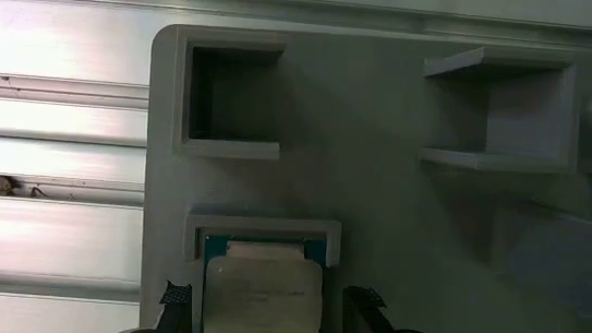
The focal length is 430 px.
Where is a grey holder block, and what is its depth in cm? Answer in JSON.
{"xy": [518, 91], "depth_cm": 15.3}
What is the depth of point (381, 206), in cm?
17.2
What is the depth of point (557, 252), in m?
0.14
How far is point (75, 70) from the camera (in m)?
0.17
